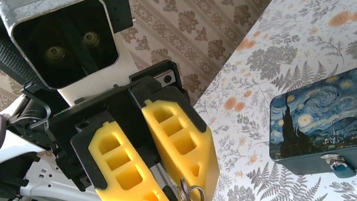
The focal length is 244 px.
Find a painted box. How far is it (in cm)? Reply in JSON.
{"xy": [313, 123], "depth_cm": 36.5}
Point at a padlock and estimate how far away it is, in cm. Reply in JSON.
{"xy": [343, 169], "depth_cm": 35.3}
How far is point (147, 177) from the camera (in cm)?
11.4
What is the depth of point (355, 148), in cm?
30.9
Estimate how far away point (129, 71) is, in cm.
17.1
